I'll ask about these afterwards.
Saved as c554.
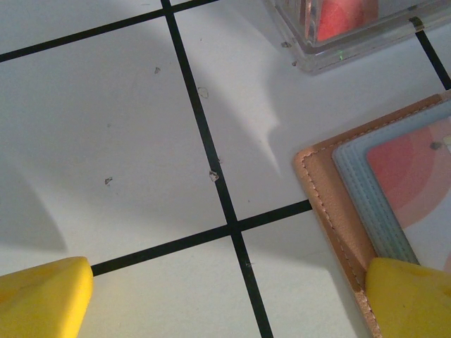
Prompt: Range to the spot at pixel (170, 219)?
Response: 0.104m

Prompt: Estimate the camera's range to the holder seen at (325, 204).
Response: 0.101m

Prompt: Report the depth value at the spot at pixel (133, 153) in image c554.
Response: 0.110m

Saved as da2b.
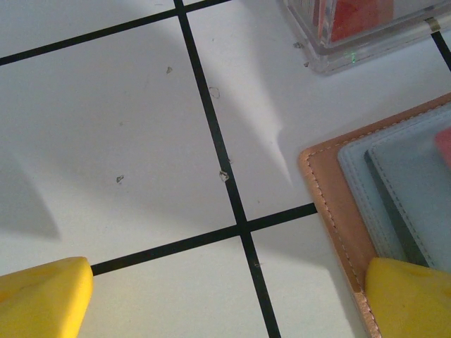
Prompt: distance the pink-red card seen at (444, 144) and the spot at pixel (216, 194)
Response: 0.082m

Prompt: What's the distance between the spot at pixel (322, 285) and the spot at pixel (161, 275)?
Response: 0.058m

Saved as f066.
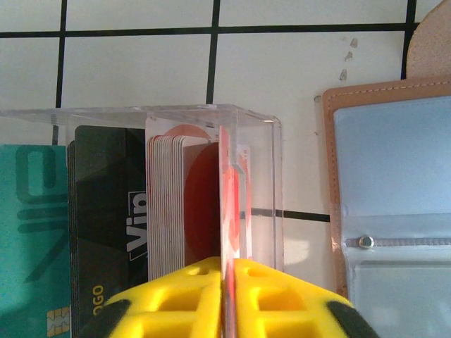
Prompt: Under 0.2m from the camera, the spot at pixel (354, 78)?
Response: yes

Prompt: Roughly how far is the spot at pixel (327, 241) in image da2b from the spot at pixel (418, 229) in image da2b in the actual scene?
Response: 0.029m

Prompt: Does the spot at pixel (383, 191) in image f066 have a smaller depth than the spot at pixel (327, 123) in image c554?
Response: no

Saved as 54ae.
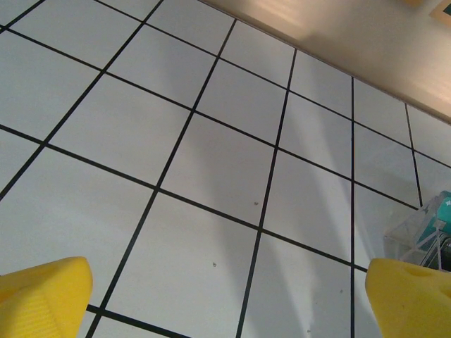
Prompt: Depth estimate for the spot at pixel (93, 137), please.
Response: 0.246m

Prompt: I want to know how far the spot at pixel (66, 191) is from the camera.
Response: 0.217m

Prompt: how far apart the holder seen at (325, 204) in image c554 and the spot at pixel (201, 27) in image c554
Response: 0.091m

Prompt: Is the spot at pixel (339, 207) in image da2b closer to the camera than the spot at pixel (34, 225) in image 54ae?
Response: yes

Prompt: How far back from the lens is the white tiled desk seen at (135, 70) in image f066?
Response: 0.167m

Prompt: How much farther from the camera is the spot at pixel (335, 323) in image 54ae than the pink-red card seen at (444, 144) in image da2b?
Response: 0.138m

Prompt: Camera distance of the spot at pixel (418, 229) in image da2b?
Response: 0.091m

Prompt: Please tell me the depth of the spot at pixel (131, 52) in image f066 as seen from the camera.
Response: 0.167m

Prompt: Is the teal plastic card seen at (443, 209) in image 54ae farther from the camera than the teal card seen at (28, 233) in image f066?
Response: yes

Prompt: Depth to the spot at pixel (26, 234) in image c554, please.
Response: 0.105m

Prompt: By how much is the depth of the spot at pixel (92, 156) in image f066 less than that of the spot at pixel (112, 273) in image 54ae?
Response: 0.089m

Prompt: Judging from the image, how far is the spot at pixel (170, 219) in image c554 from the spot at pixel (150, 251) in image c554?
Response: 0.014m

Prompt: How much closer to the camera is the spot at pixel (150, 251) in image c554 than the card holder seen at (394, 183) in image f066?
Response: 0.034m

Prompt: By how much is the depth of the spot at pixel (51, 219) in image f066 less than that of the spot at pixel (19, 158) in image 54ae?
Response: 0.101m

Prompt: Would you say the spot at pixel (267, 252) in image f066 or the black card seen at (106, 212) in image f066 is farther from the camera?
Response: the spot at pixel (267, 252) in image f066

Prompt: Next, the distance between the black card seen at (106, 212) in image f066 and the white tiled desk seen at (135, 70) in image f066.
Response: 0.094m

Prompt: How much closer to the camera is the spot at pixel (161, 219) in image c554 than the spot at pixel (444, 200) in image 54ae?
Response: 0.145m

